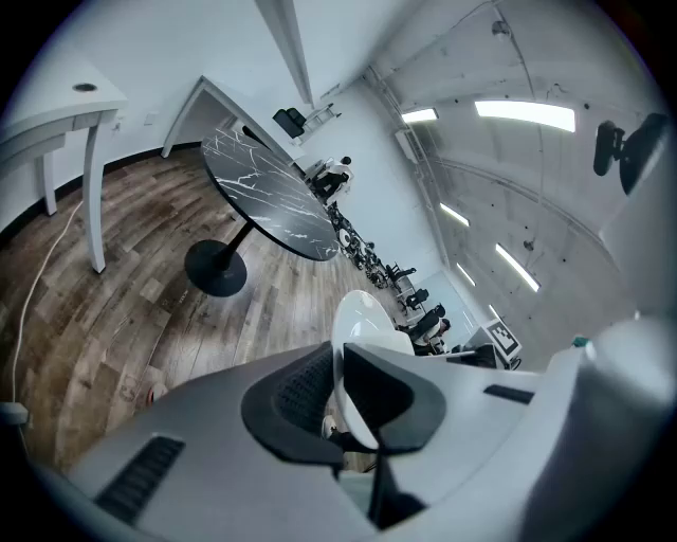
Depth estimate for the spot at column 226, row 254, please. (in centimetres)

86.1

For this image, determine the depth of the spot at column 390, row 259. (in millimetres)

6397

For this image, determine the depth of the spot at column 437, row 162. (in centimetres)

346.5

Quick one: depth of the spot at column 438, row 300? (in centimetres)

578.4

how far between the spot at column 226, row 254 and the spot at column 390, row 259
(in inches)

246.6

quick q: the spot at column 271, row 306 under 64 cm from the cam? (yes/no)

no

